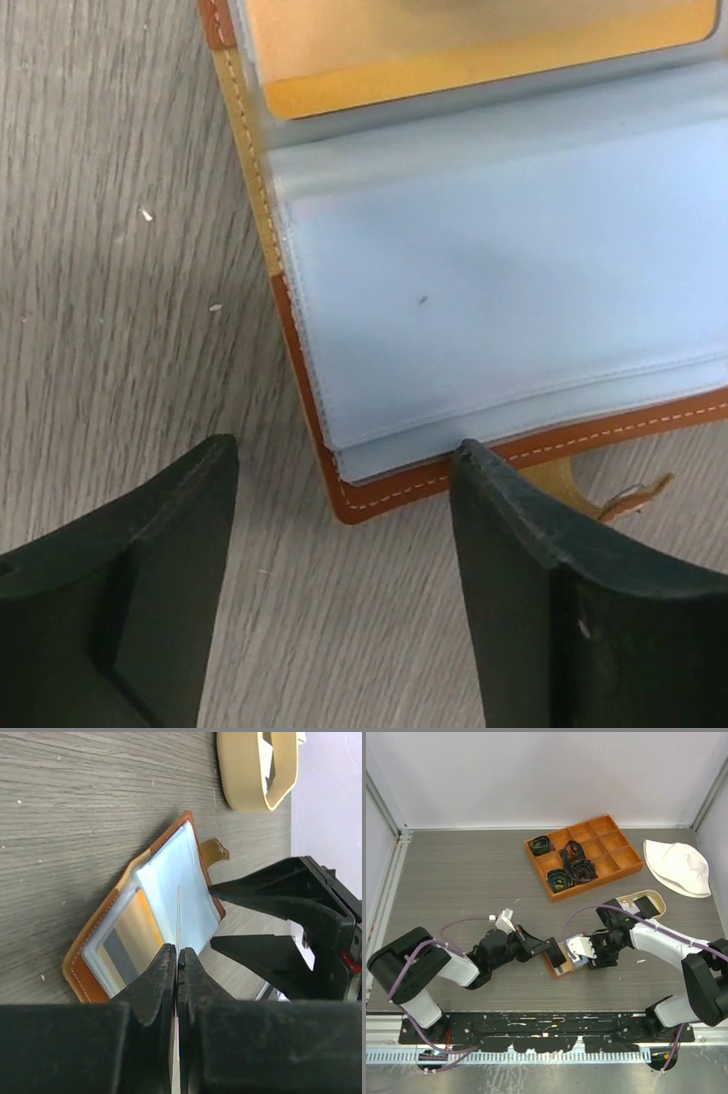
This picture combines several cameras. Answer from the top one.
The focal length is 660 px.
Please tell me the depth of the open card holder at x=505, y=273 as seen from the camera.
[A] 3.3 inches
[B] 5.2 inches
[B] 5.2 inches
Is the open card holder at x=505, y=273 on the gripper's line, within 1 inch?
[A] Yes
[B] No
[B] No
